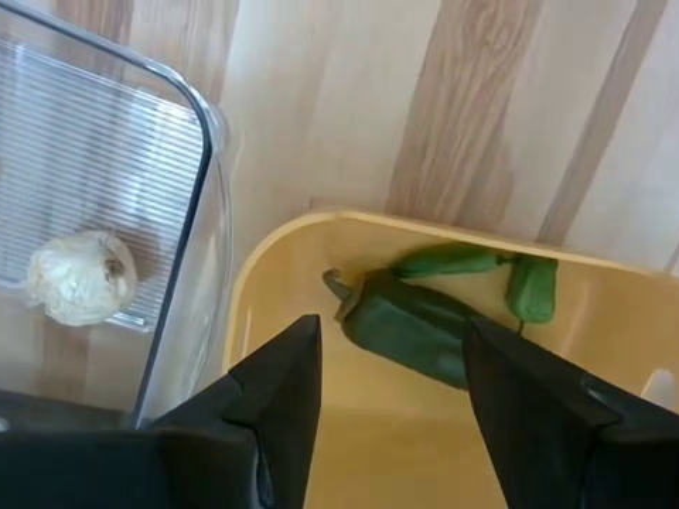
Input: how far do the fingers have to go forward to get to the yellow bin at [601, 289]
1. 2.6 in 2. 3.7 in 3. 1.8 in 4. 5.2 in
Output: 4
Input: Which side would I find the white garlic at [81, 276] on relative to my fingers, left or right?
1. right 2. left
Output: 2
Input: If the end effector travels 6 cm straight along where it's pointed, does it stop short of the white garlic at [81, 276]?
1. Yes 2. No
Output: 1
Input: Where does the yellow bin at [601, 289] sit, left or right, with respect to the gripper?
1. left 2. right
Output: 2
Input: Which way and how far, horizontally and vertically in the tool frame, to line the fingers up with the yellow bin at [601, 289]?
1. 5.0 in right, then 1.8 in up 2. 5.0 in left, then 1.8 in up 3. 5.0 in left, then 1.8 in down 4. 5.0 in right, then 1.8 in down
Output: 4
